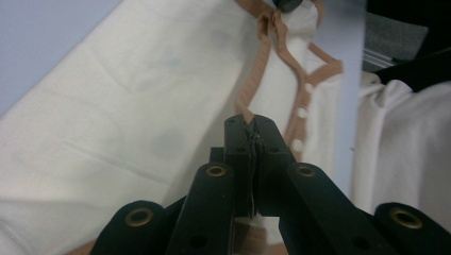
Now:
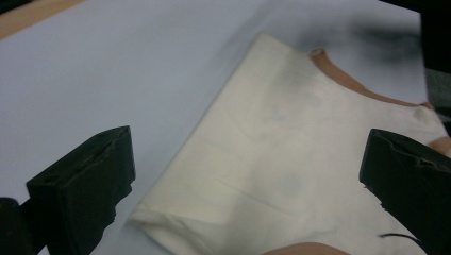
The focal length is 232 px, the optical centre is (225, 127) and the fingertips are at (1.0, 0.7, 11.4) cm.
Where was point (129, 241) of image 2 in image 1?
out of view
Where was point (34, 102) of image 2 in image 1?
out of view
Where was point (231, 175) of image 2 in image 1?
[88, 137]
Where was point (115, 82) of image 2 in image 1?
out of view
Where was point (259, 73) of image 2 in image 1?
[154, 7]
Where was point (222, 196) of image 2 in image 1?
[70, 164]
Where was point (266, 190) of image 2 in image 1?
[134, 153]
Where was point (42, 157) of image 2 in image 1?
out of view
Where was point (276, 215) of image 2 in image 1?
[141, 183]
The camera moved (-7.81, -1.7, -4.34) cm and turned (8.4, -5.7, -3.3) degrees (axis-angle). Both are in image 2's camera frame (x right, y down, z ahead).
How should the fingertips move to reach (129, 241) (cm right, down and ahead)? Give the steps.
Same point in image 1: out of view, so can't triangulate
Estimated depth ≈ 16.0 cm
Right of the camera ≈ -6.7 cm
Down from the camera ≈ 8.0 cm
Offset = (right, down, depth) - fingertips = (-6.7, 8.0, 16.0) - (1.0, 0.7, 11.4) = (-7.7, 7.3, 4.6) cm
Between the fingers? no
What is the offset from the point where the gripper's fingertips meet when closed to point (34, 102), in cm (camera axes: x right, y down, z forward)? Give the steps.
Same point in image 1: out of view, so can't triangulate
Estimated depth ≈ 22.7 cm
Right of the camera ≈ -18.9 cm
Down from the camera ≈ -2.5 cm
Offset = (right, down, depth) - fingertips = (-18.9, -2.5, 22.7) - (1.0, 0.7, 11.4) = (-19.9, -3.2, 11.3) cm
Between the fingers? no
